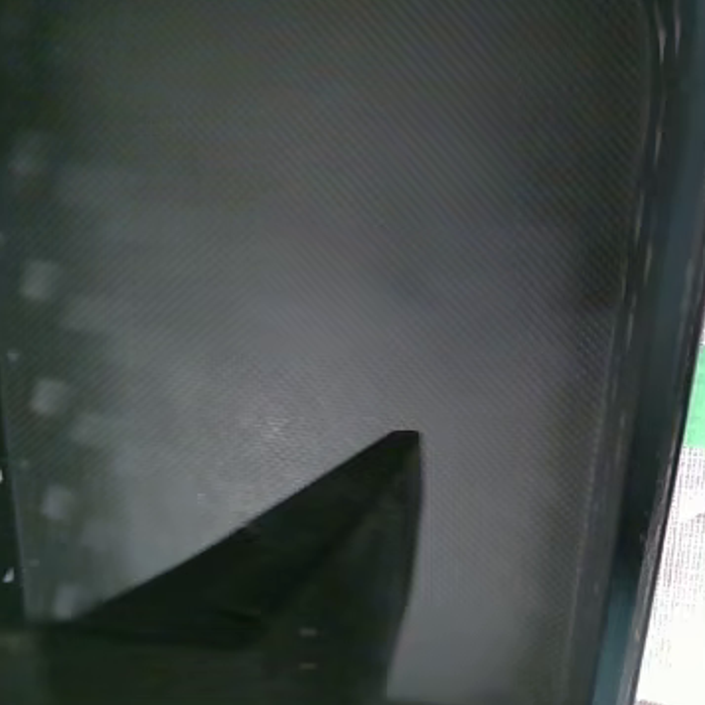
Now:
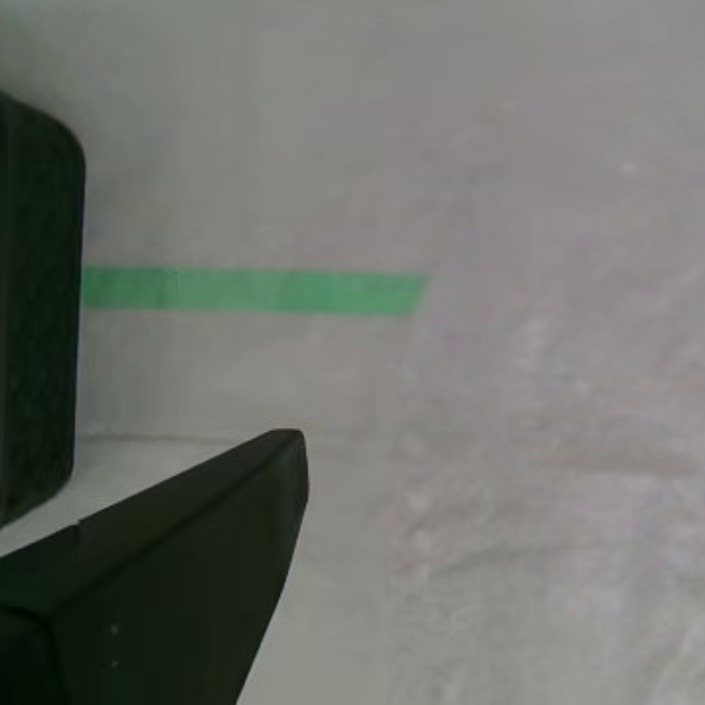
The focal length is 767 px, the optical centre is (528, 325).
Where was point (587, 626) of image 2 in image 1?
out of view
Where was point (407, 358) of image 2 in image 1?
out of view
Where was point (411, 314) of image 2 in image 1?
out of view
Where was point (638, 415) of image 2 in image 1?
out of view
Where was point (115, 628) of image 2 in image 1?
on the gripper
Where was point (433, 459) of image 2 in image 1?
out of view
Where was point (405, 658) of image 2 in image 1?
out of view
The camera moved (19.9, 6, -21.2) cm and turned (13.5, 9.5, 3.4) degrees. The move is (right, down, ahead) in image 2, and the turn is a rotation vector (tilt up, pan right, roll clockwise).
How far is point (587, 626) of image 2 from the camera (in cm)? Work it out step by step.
Same point in image 1: out of view, so can't triangulate
Depth by eye ~ 35.3 cm
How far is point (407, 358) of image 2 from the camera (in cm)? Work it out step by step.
Same point in image 1: out of view, so can't triangulate
Depth by eye ~ 34.6 cm
